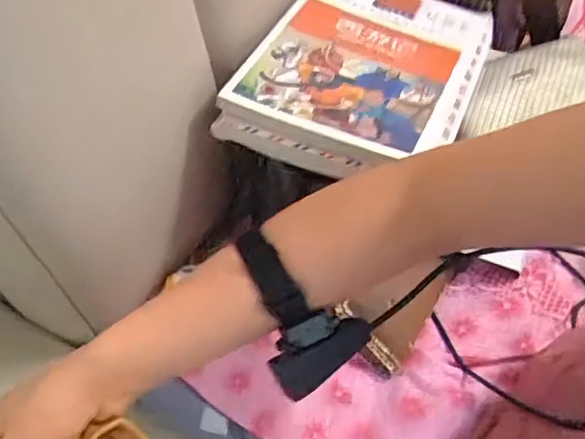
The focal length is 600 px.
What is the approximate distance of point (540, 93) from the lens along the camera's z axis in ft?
2.414

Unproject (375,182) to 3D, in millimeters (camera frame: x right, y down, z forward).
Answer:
(54, -24, 396)

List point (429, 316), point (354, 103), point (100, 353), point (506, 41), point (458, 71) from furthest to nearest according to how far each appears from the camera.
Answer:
1. point (506, 41)
2. point (429, 316)
3. point (458, 71)
4. point (354, 103)
5. point (100, 353)

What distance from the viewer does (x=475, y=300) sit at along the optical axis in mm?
638

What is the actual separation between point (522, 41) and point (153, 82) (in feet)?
1.812

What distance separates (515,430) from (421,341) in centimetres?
12.9

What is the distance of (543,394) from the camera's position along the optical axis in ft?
1.663

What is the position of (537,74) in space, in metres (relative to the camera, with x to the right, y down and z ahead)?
(0.291, -0.172, 0.733)

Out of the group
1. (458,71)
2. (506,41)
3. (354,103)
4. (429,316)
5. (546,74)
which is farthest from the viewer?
(506,41)

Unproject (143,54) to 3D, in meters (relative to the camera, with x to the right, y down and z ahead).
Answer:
(-0.123, -0.135, 0.489)

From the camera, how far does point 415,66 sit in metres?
0.552

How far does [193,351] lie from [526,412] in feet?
0.954

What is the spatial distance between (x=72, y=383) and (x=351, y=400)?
27.0 centimetres

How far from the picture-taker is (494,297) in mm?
637

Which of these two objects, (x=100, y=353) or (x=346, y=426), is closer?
(x=100, y=353)

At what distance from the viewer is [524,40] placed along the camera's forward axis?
0.834 meters

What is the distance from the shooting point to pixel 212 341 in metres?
0.397

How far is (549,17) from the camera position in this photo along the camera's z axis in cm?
83.2

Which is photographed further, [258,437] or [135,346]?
[258,437]

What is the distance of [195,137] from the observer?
0.513m

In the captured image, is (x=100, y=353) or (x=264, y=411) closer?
(x=100, y=353)

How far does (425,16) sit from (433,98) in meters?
0.134

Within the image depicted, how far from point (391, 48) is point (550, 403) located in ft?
1.095
